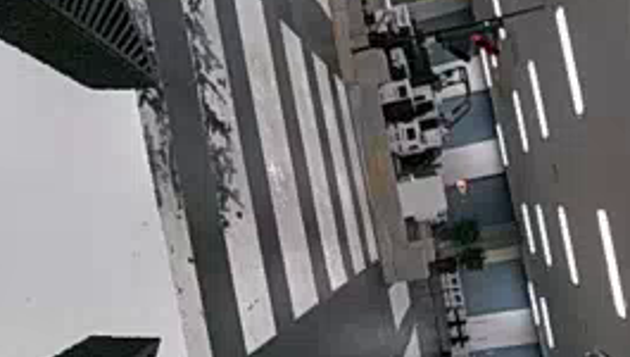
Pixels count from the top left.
In this image, the depth of the surface at (279, 48) is roughly 4.1 m.
In this image, the depth of the surface at (165, 5) is roughly 2.4 m.
In this image, the depth of the surface at (200, 72) is roughly 2.6 m.
In this image, the depth of the surface at (581, 296) is roughly 7.7 m.
In this image, the depth of the surface at (219, 186) is roughly 2.6 m.
